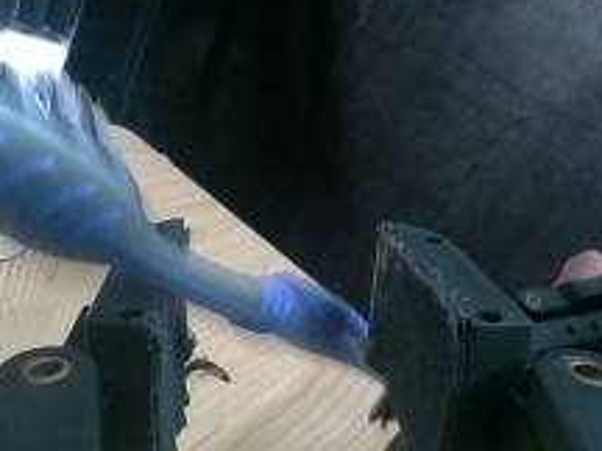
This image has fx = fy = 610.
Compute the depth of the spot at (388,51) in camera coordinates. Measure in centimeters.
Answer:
133 cm
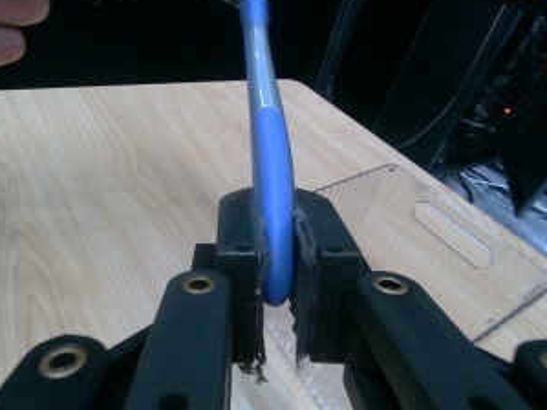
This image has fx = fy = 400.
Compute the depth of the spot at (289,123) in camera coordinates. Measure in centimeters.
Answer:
56 cm
